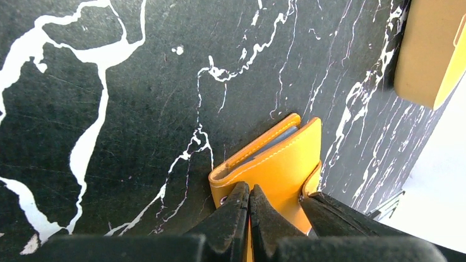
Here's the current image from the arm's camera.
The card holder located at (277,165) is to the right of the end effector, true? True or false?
True.

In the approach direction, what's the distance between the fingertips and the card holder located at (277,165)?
0.5 inches.

